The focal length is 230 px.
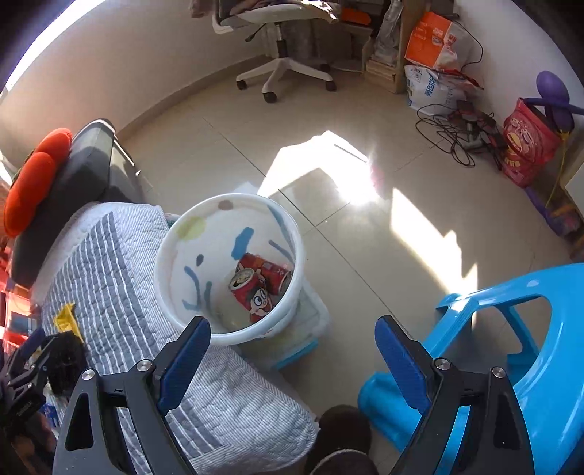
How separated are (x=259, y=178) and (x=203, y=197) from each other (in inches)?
7.88

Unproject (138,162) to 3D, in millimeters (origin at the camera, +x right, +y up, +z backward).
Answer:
(-777, 467, -865)

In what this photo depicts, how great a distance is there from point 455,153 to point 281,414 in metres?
1.022

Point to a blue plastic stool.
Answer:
[556,371]

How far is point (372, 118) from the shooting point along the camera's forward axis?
79.1cm

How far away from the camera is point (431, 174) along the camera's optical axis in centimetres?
64.4

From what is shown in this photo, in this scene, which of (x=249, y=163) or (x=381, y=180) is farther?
(x=249, y=163)

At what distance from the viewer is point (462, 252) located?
524 mm

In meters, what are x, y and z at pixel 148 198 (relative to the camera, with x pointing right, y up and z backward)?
(-0.579, 0.229, -0.746)

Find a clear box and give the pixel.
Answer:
(303, 340)

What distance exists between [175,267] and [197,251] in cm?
5.3

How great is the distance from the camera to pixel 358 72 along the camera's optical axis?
3.286 ft

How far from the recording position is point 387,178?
64.9cm

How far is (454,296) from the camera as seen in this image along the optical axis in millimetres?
461

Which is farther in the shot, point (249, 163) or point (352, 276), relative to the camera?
point (249, 163)

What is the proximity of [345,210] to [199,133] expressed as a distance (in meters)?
0.787

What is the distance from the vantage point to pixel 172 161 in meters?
0.820

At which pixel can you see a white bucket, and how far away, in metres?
(204, 249), 0.336 metres

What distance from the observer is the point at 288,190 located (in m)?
0.669

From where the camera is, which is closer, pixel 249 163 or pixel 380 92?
pixel 249 163
